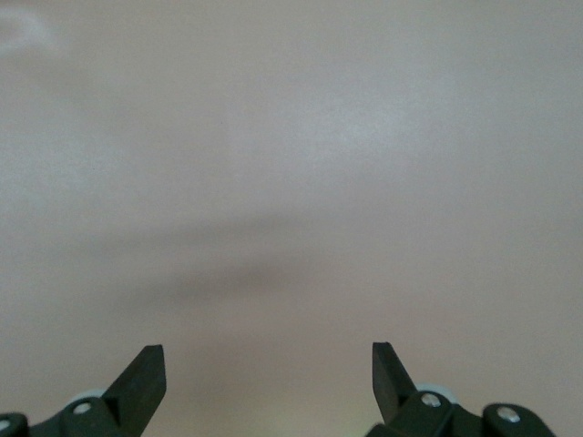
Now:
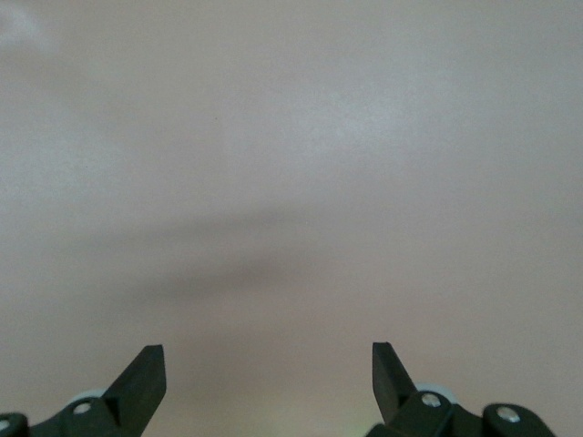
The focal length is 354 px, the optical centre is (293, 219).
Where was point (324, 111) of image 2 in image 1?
[328, 116]
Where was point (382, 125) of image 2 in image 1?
[384, 130]
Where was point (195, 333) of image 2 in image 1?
[197, 335]
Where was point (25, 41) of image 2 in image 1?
[36, 45]
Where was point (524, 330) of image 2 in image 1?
[523, 334]
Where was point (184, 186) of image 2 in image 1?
[189, 188]
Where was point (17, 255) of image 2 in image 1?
[23, 255]
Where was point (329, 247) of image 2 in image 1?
[331, 250]
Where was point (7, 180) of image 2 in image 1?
[14, 181]
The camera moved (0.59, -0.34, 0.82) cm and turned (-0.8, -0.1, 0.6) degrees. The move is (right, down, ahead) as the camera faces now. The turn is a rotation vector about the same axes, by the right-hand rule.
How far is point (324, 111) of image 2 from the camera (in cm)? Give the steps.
Same point in image 1: (328, 116)
Lens distortion: small
With the camera's turn undone = (328, 116) rotated by (0.8, 0.1, -0.6) degrees = (328, 110)
Parallax in x = 328 − 324 = 4 px, too small to triangulate
Estimated depth ≈ 60.8 cm
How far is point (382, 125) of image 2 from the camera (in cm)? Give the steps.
Same point in image 1: (384, 130)
Lens distortion: small
With the camera's turn undone = (384, 130) rotated by (0.8, 0.1, -0.6) degrees = (384, 124)
Parallax in x = 384 − 382 = 2 px, too small to triangulate
Estimated depth ≈ 60.8 cm
